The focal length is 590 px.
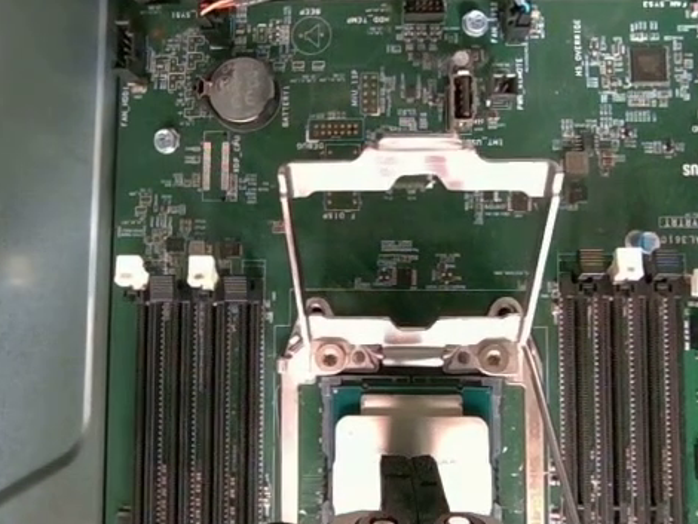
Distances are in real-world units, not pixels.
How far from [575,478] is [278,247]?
0.355 ft

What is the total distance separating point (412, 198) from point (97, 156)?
94 mm

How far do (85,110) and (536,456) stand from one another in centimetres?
16.3

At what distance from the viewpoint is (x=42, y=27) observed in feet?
0.483

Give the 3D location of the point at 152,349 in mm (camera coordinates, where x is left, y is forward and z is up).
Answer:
(58, 176, -26)

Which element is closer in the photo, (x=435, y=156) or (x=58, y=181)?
(x=435, y=156)

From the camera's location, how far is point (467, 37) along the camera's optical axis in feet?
0.573

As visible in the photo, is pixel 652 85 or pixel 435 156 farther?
pixel 652 85

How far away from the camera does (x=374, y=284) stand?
0.573 ft

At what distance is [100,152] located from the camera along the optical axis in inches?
6.92

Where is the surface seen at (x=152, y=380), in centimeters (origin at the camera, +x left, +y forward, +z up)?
(5.8, 17.6, -3.5)

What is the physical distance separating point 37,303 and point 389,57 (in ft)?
0.390

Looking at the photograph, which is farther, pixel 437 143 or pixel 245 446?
pixel 245 446

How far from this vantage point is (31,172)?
145mm

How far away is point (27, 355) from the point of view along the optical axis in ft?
0.475

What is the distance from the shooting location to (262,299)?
0.176m

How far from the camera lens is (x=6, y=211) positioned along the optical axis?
0.136 metres
